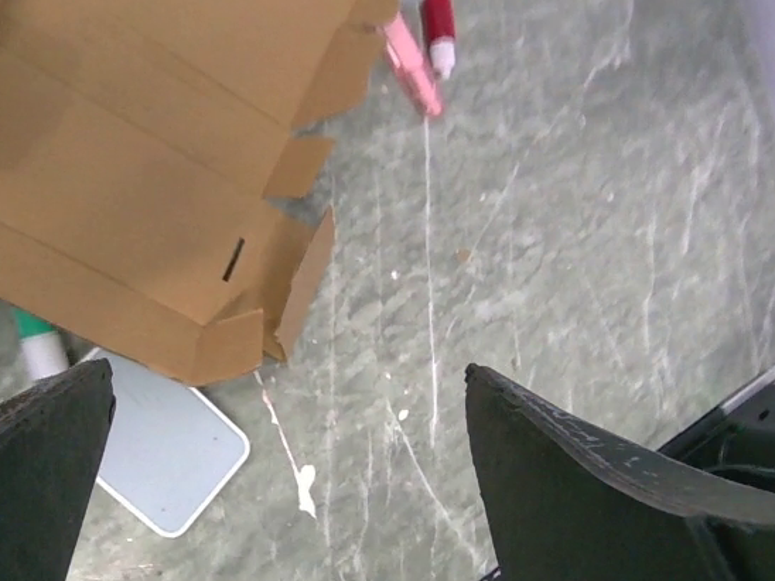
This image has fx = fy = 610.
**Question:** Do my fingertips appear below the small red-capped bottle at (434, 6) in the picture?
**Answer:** yes

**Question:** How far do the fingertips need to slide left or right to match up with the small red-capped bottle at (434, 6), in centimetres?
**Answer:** 9.0cm to the right

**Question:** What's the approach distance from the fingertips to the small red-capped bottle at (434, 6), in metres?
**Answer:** about 0.355m

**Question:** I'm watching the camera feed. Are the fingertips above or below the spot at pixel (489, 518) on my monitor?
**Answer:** above

